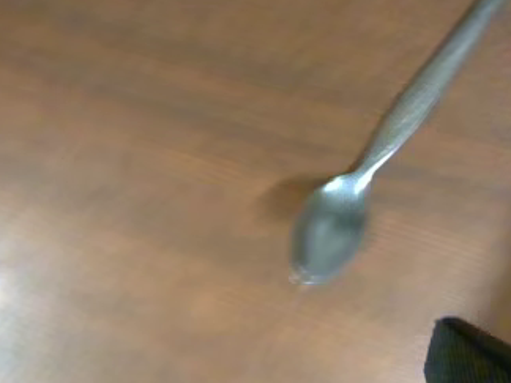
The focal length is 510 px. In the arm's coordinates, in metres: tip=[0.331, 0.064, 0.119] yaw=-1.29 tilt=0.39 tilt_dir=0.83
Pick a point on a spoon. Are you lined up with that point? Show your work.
Spoon: at (330, 227)
Going straight down, the gripper lands at: (251, 210)
Error right in the image ≈ 0.033 m
Error up in the image ≈ -0.005 m
Image right, in the arm's axes = (cos(yaw), sin(yaw)) = (cos(-1.29), sin(-1.29)) = (0.277, -0.961)
Image up, in the arm's axes = (-sin(yaw), cos(yaw)) = (0.961, 0.277)
Move = error right × image right + error up × image up = 0.033 × (0.277, -0.961) + (-0.005) × (0.961, 0.277) = (0.004, -0.033) m
New position = tip + move = (0.331, 0.064) + (0.004, -0.033) = (0.335, 0.031) m
Length of the move = √(0.004² + (-0.033)²) = 0.033 m
Lined up (within 0.02 m)? 0.033 ≥ 0.02, so no
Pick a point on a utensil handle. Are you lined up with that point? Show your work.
Utensil handle: at (420, 95)
Going straight down, the gripper lands at: (251, 210)
Error right in the image ≈ 0.065 m
Error up in the image ≈ 0.050 m
Image right, in the arm's axes = (cos(yaw), sin(yaw)) = (cos(-1.29), sin(-1.29)) = (0.277, -0.961)
Image up, in the arm's axes = (-sin(yaw), cos(yaw)) = (0.961, 0.277)
Move = error right × image right + error up × image up = 0.065 × (0.277, -0.961) + 0.050 × (0.961, 0.277) = (0.066, -0.049) m
New position = tip + move = (0.331, 0.064) + (0.066, -0.049) = (0.397, 0.015) m
Length of the move = √(0.066² + (-0.049)²) = 0.082 m
Lined up (within 0.02 m)? 0.082 ≥ 0.02, so no
